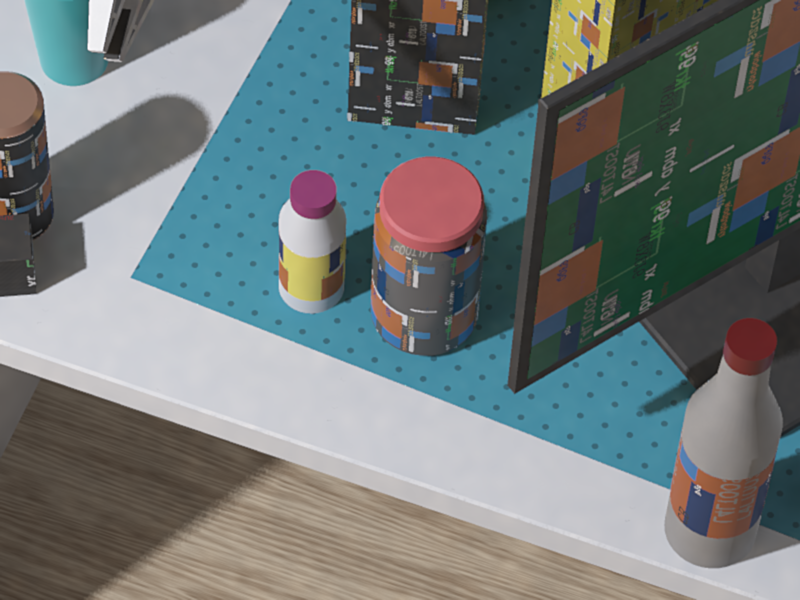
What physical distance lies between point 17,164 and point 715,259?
18.06 inches

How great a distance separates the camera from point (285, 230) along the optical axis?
2.299m

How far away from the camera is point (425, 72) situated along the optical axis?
2391 millimetres

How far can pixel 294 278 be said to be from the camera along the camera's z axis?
91.86 inches

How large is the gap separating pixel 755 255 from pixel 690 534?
8.68 inches

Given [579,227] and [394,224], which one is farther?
[394,224]

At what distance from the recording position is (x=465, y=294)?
229.5cm

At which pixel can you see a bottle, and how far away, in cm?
(312,244), 229.5 cm

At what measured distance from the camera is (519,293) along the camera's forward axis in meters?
2.133

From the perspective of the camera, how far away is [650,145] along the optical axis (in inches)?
81.67

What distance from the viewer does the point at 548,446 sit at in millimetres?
2314

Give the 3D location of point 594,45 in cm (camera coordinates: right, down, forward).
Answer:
(12.7, -16.7, 230.8)

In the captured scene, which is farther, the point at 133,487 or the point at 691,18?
the point at 133,487

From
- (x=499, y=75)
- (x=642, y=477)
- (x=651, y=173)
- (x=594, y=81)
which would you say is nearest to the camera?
(x=594, y=81)

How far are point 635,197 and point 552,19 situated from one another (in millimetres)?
259

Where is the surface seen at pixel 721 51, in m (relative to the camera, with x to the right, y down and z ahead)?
(0.186, -0.144, 2.039)

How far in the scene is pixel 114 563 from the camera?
3185 millimetres

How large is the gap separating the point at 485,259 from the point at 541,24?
20.5cm
